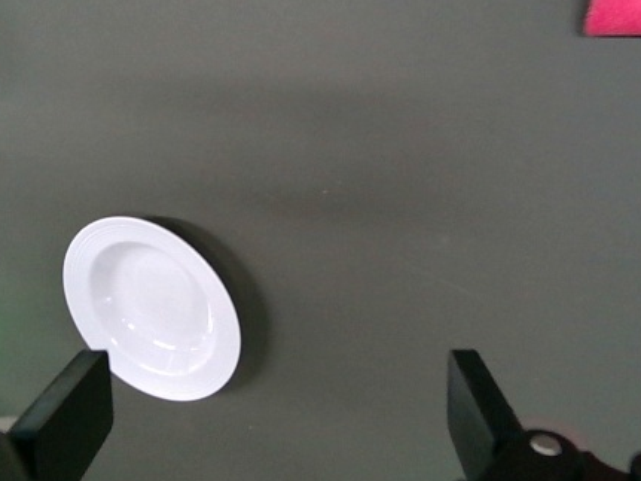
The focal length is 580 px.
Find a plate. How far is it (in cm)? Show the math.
Position in the image: (147, 301)
Edges: (81, 233), (223, 385)
Size in pixels = sqrt((223 - 81)**2 + (385 - 233)**2) = 208 px
Actual size ~ 21.6 cm
Distance from the camera = focal length * actual size / size in pixels = 580 * 21.6 / 208 = 60.2 cm
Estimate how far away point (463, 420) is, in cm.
13.1
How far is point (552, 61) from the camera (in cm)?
41.2
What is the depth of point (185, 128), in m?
0.549
